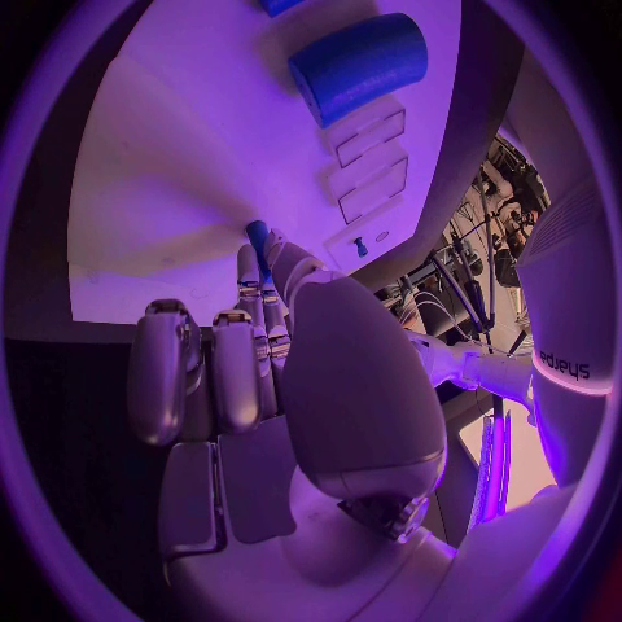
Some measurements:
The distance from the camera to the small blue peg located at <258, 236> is 5.0in.
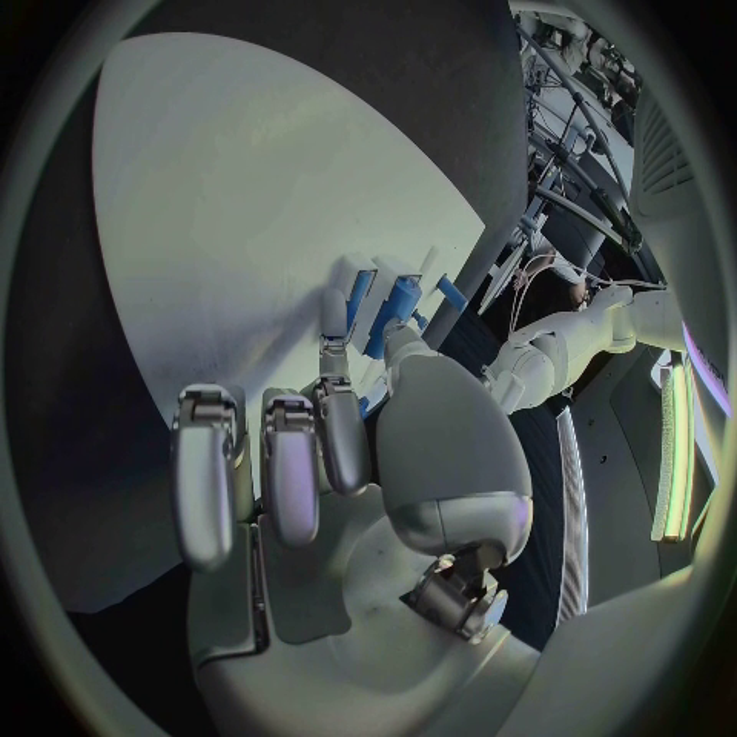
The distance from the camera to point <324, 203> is 3.3in.
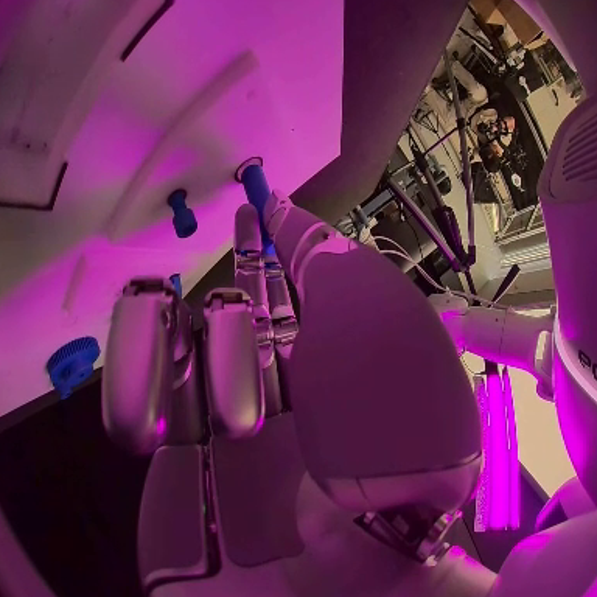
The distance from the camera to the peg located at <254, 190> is 4.9in.
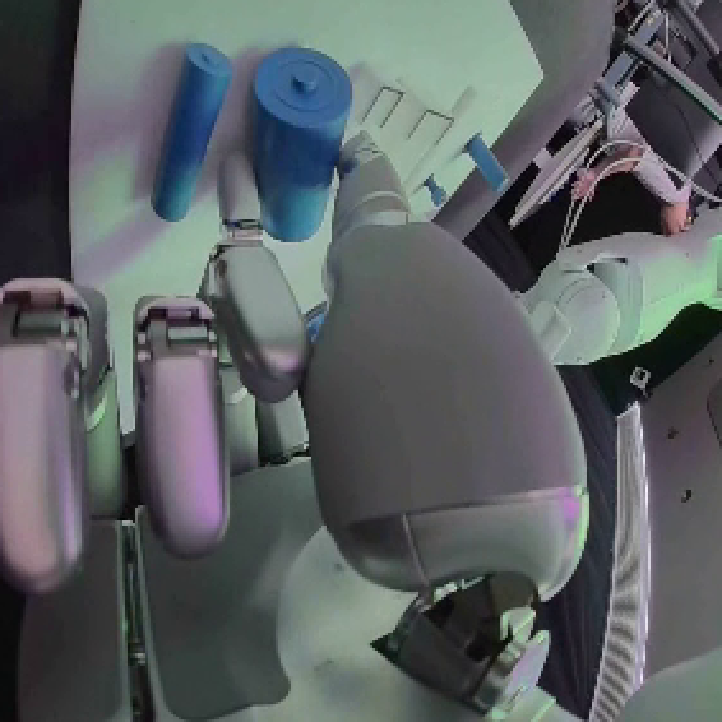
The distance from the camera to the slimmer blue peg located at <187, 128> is 3.1in.
